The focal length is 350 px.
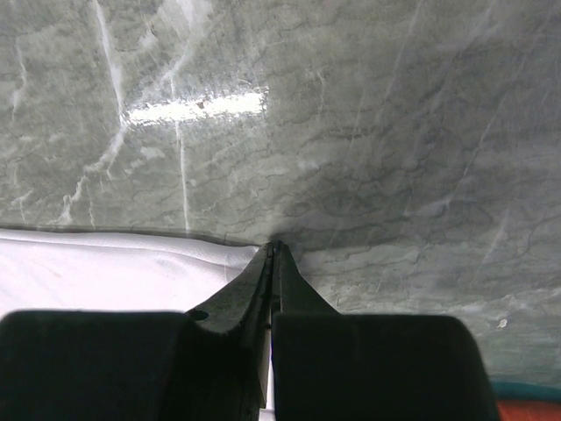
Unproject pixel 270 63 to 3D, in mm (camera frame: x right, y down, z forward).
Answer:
(-5, -43, 101)

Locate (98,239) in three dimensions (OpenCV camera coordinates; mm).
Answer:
(-91, 15, 166)

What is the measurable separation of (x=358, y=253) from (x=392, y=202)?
0.03 m

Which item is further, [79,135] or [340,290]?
[340,290]

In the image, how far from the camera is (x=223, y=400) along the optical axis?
0.178 ft

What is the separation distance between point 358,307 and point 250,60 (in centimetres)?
12.6

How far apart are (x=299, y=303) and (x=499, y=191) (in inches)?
3.27

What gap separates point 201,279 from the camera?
0.566 ft

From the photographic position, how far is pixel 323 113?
4.28 inches

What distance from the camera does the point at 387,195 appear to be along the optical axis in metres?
0.12

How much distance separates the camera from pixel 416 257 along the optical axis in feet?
0.47

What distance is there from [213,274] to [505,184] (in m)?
0.13

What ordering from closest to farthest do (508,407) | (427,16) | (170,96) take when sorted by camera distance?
(427,16), (170,96), (508,407)

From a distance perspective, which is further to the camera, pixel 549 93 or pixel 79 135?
pixel 79 135

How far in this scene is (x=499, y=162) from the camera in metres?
0.11

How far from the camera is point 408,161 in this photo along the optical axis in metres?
0.12

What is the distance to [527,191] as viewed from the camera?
11.6 centimetres

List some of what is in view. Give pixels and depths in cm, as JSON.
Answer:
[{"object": "shirt", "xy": [105, 267], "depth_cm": 18.0}]
